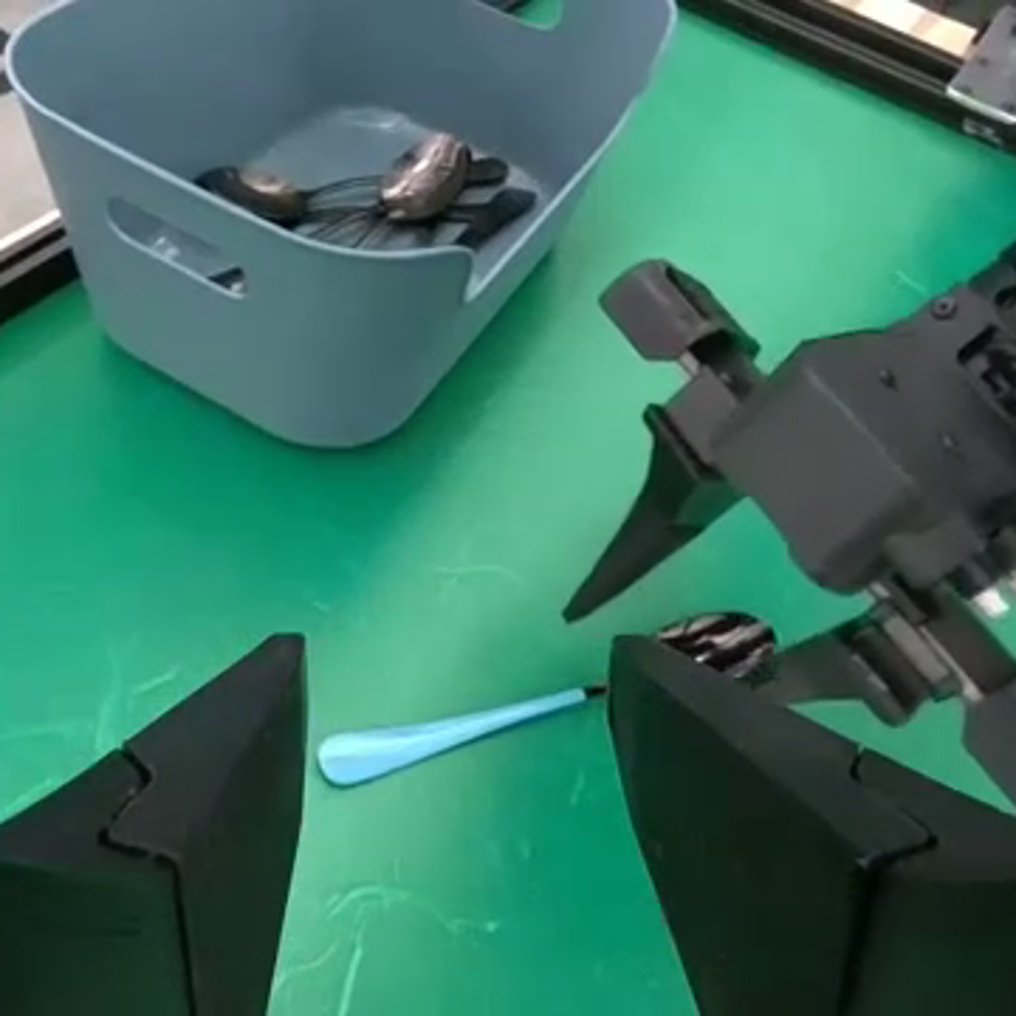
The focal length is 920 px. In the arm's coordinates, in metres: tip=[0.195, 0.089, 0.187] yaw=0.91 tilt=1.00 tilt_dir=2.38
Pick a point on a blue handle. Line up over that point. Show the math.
Blue handle: pixel (371, 752)
Spot straight below the gripper: (321, 980)
Gap right in the image ≈ 0.014 m
Gap up in the image ≈ 0.069 m
Image right, in the arm's axes = (cos(yaw), sin(yaw)) = (cos(0.91), sin(0.91)) = (0.614, 0.790)
Image up, in the arm's axes = (-sin(yaw), cos(yaw)) = (-0.790, 0.614)
Move = gap right × image right + gap up × image up = 0.014 × (0.614, 0.790) + 0.069 × (-0.790, 0.614) = (-0.046, 0.053) m
Target = tip + move = (0.195, 0.089) + (-0.046, 0.053) = (0.149, 0.142) m
Distance to move = √((-0.046)² + 0.053²) = 0.070 m
Already lined up (within 0.02 m)? 0.070 ≥ 0.02, so no
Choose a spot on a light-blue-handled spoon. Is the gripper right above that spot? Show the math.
Light-blue-handled spoon: pixel (726, 639)
Spot straight below the gripper: (321, 980)
Gap right in the image ≈ 0.141 m
Gap up in the image ≈ 0.111 m
Image right, in the arm's axes = (cos(yaw), sin(yaw)) = (cos(0.91), sin(0.91)) = (0.614, 0.790)
Image up, in the arm's axes = (-sin(yaw), cos(yaw)) = (-0.790, 0.614)
Move = gap right × image right + gap up × image up = 0.141 × (0.614, 0.790) + 0.111 × (-0.790, 0.614) = (-0.001, 0.180) m
Target = tip + move = (0.195, 0.089) + (-0.001, 0.180) = (0.194, 0.269) m
Distance to move = √((-0.001)² + 0.180²) = 0.180 m
Lined up (within 0.02 m)? 0.180 ≥ 0.02, so no
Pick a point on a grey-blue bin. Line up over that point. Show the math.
Grey-blue bin: pixel (170, 86)
Spot straight below the gripper: (321, 980)
Gap right in the image ≈ -0.084 m
Gap up in the image ≈ 0.344 m
Image right, in the arm's axes = (cos(yaw), sin(yaw)) = (cos(0.91), sin(0.91)) = (0.614, 0.790)
Image up, in the arm's axes = (-sin(yaw), cos(yaw)) = (-0.790, 0.614)
Move = gap right × image right + gap up × image up = -0.084 × (0.614, 0.790) + 0.344 × (-0.790, 0.614) = (-0.323, 0.145) m
Target = tip + move = (0.195, 0.089) + (-0.323, 0.145) = (-0.128, 0.234) m
Distance to move = √((-0.323)² + 0.145²) = 0.354 m
Already lined up (within 0.02 m)? 0.354 ≥ 0.02, so no
